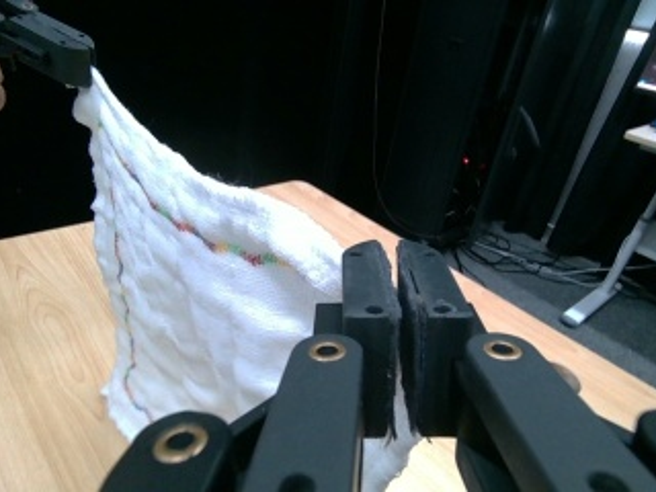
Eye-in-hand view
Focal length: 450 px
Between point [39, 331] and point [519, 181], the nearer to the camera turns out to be point [39, 331].
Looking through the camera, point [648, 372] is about 1.52m away.
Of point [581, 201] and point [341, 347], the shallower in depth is point [341, 347].
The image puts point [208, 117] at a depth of 1.38m.
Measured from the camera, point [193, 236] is 0.17m away.
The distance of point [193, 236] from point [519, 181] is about 2.28m.
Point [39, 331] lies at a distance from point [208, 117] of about 1.06m.
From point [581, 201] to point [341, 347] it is 2.25m.
